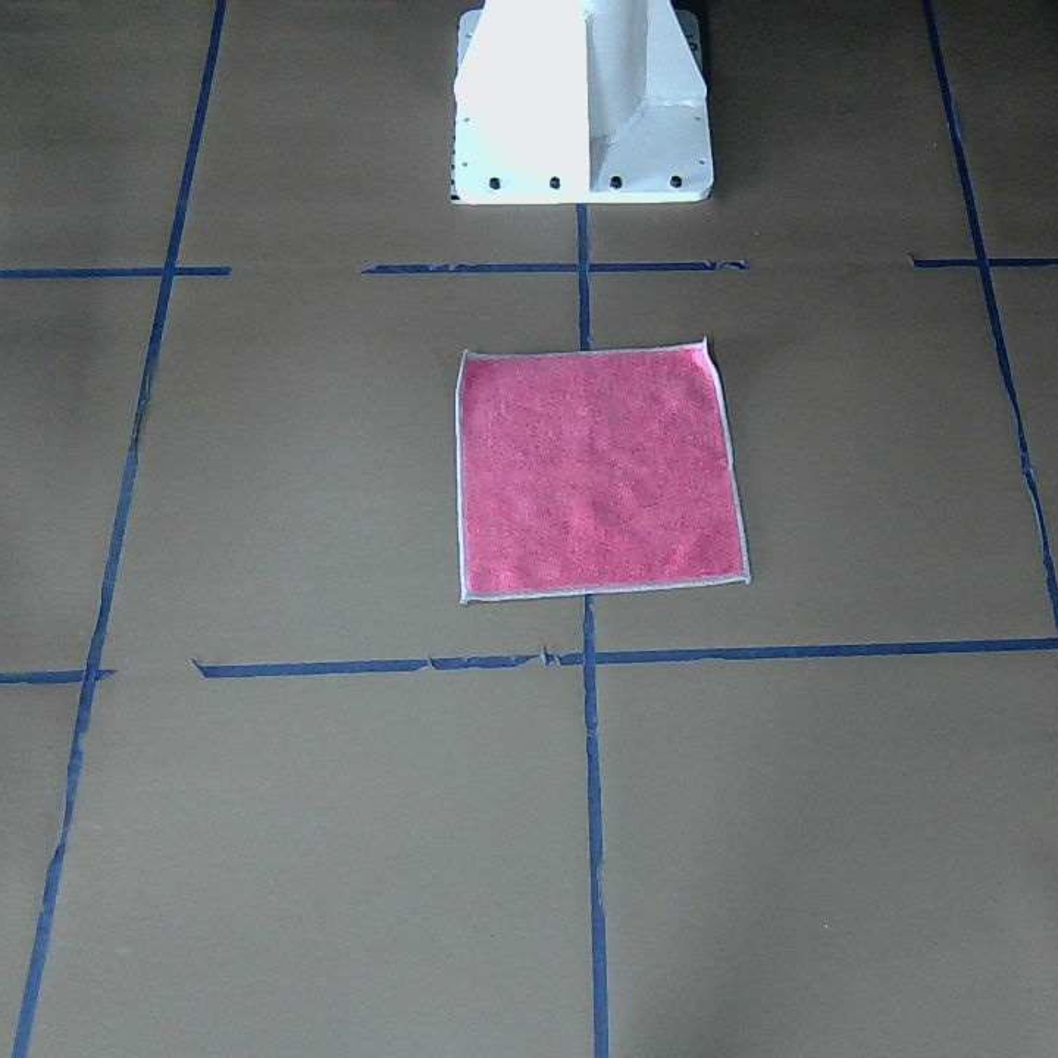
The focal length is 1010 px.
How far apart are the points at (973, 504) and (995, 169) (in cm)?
39.7
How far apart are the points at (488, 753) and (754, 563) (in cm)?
27.2
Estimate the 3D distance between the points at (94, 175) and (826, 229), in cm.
73.6
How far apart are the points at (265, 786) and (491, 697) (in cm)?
18.4
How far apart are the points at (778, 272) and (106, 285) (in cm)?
64.4
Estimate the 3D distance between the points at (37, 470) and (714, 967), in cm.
70.4
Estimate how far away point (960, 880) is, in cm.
77.5
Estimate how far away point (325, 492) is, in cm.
88.6
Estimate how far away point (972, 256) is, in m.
1.020
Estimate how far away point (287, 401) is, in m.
0.920
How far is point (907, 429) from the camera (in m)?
0.934
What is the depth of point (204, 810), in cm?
77.4
